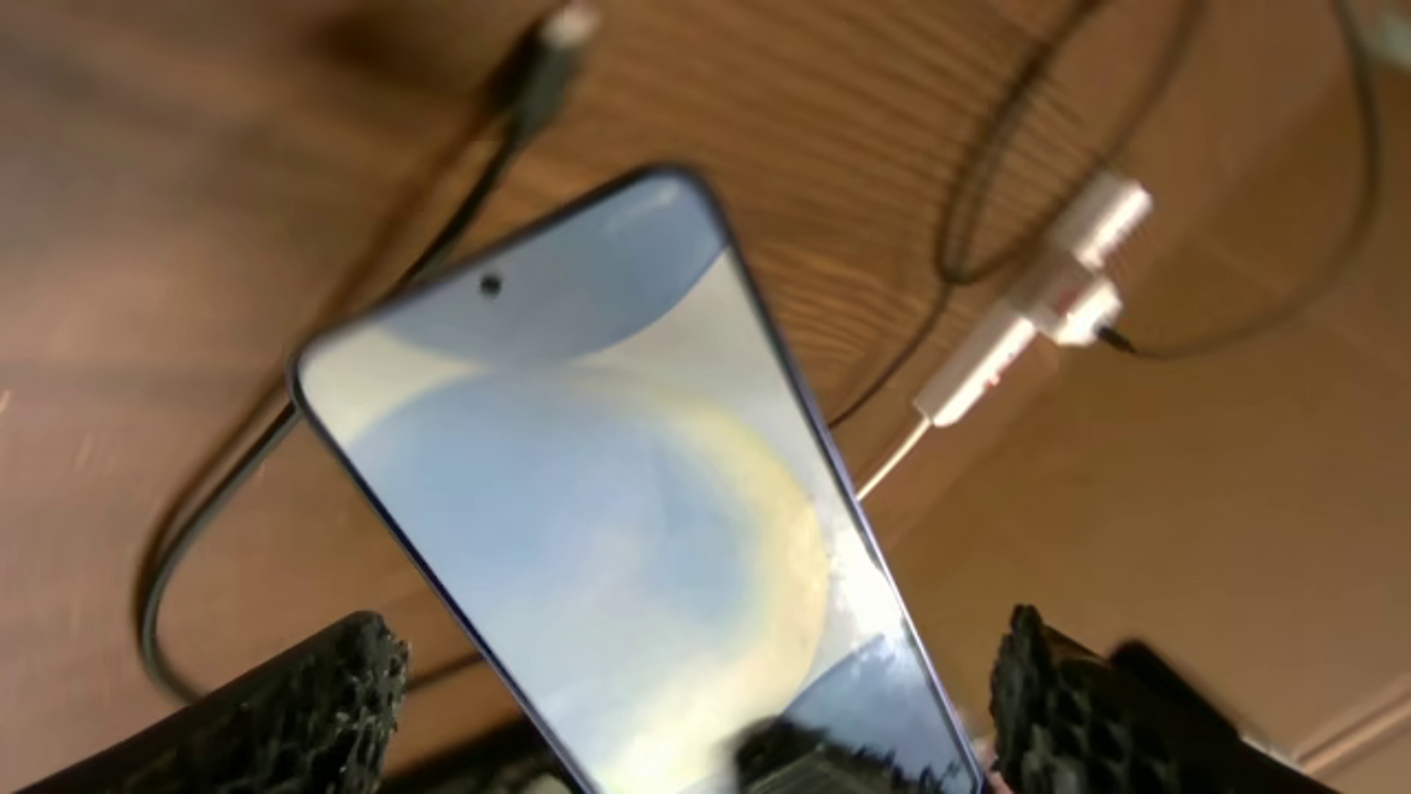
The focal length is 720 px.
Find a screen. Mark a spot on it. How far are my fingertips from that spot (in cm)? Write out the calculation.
Where the fingertips would meet: at (700, 652), depth ≈ 9.5 cm
Screen: at (618, 486), depth ≈ 12.5 cm
Forward = object depth − fingertip depth = 12.5 − 9.5 = 3.0 cm
Right of the fingertips ≈ -1.5 cm
Down from the fingertips ≈ -1.8 cm
Straight-line distance = √(forward² + right² + down²) = √(3.0² + (-1.5)² + (-1.8)²) = 3.8 cm
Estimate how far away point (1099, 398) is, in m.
0.817
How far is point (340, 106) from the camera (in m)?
0.145
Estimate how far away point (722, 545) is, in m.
0.131
